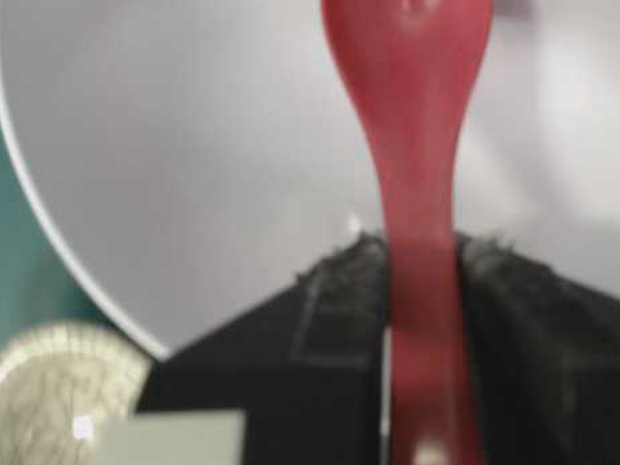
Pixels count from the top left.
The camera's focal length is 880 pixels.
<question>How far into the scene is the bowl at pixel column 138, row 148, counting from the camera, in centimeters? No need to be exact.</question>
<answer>Somewhere near 21cm.</answer>
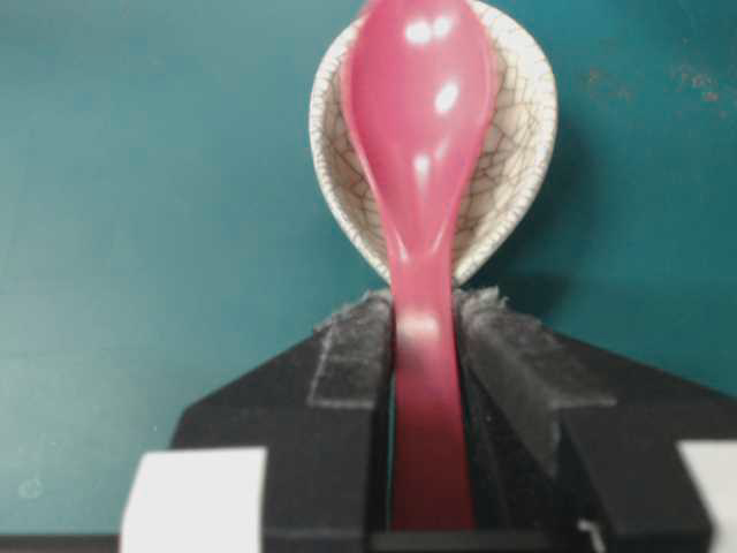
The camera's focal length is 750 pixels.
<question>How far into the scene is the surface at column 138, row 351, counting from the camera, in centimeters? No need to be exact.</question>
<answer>Somewhere near 19cm.</answer>
